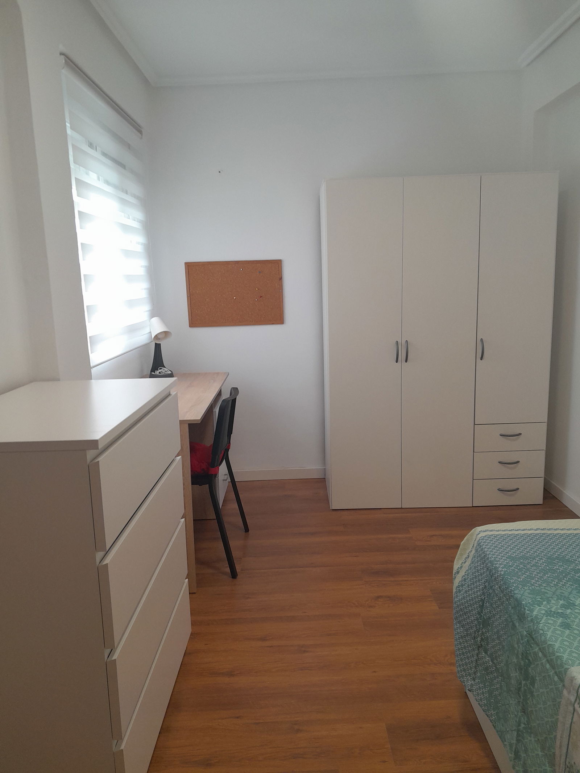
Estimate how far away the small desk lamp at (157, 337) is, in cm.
345.8
